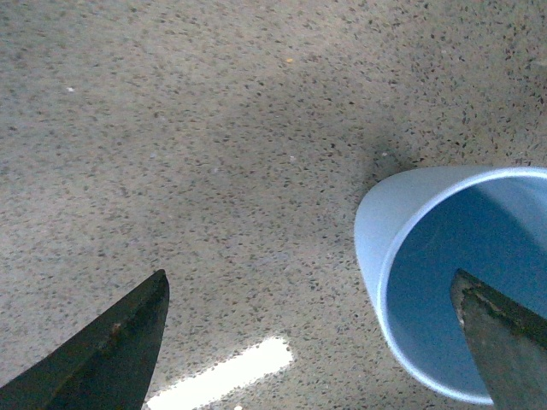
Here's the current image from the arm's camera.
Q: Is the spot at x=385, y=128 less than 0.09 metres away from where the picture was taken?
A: no
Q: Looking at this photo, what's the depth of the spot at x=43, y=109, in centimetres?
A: The depth is 20.6 centimetres.
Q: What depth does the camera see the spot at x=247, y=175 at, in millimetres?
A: Its depth is about 203 millimetres.
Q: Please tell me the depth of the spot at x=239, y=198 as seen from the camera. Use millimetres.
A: Approximately 205 millimetres.
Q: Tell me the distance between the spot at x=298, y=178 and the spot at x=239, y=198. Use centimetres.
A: About 3.7 centimetres, straight-line.
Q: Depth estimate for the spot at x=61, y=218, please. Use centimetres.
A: Its depth is about 21.5 centimetres.
